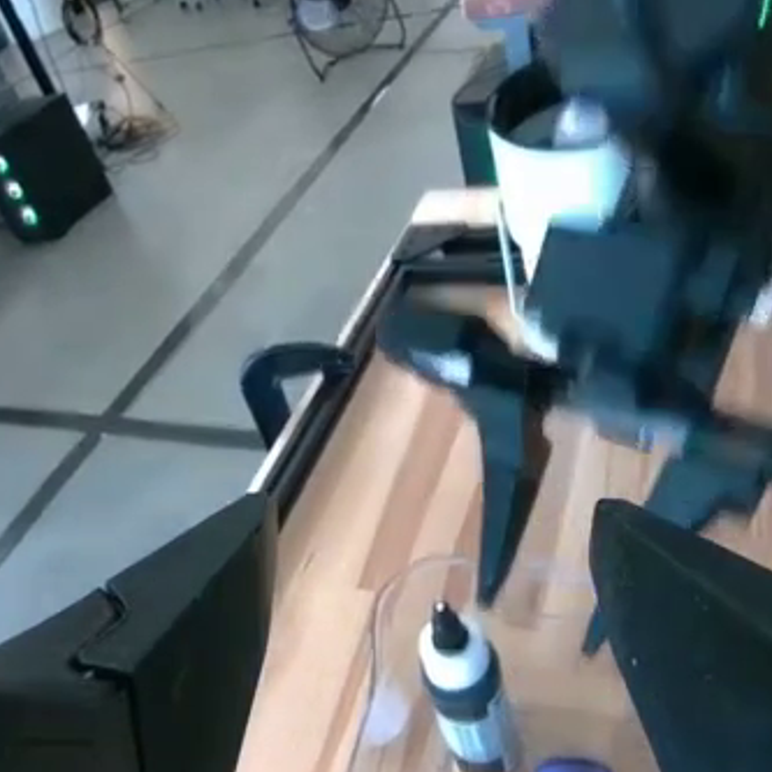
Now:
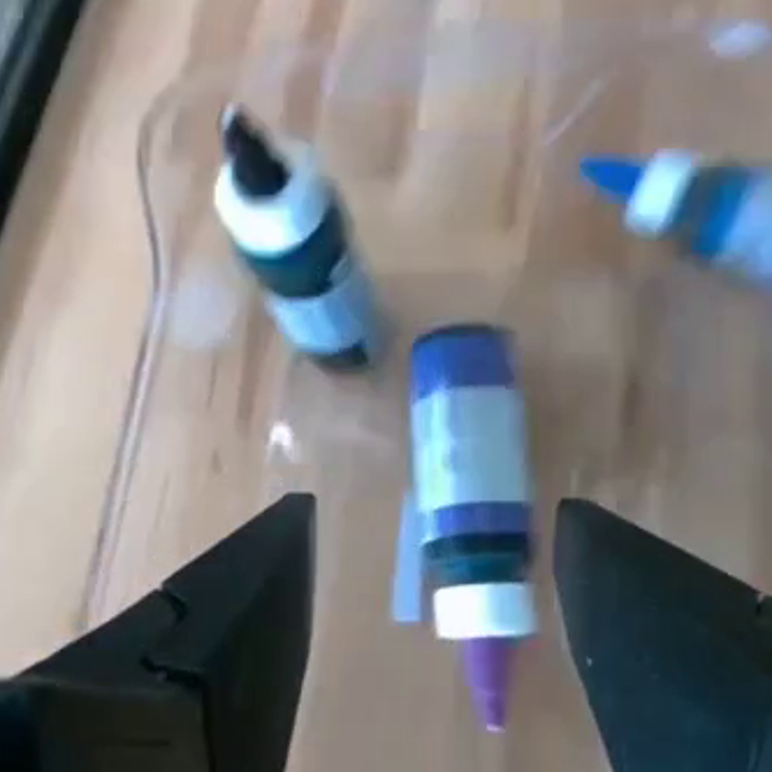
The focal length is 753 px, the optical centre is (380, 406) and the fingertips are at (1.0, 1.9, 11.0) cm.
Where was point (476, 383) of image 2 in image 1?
out of view
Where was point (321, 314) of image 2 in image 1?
[474, 734]
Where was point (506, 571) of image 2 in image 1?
out of view
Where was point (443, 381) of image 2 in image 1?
out of view
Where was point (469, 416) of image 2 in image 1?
out of view
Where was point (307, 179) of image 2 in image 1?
[479, 644]
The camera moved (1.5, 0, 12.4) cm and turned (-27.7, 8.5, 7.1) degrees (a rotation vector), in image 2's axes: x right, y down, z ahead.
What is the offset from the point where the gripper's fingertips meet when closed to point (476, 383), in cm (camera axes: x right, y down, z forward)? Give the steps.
Match in image 1: out of view, so can't triangulate
Depth by eye: about 21.9 cm
Right of the camera = (x - centre x) * depth / focal length = (476 - 380) * 21.9 / 753 = 2.8 cm
Down from the camera = (y - centre y) * depth / focal length = (383 - 406) * 21.9 / 753 = -0.7 cm
Offset = (right, down, depth) - fingertips = (2.8, -0.7, 21.9) - (1.0, 1.9, 11.0) = (1.8, -2.6, 10.9) cm
Between the fingers? no
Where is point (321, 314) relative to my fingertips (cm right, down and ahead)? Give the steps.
Match in image 1: (474, 734)
Lens distortion: small
With the camera's turn undone = (474, 734) rotated by (27.7, -8.5, -7.1) degrees = (372, 344)
Disparity in x = 372 - 321 = 51 px
Pixels from centre = 372 - 380 = -8 px
Depth = (focal length * move right - pixels from centre * move ahead) / disparity = (753 * 1.5 - (-8) * 12.4) / 51 = (1129.5 - (-99.2)) / 51 = 1228.7 / 51 = 24.1 cm
Right of the camera = (x - centre x) * depth / focal length = (321 - 380) * 24.1 / 753 = -1.9 cm
Down from the camera = (y - centre y) * depth / focal length = (314 - 406) * 24.1 / 753 = -2.9 cm
Offset = (right, down, depth) - fingertips = (-1.9, -2.9, 24.1) - (1.0, 1.9, 11.0) = (-2.9, -4.8, 13.1) cm
Between the fingers? no
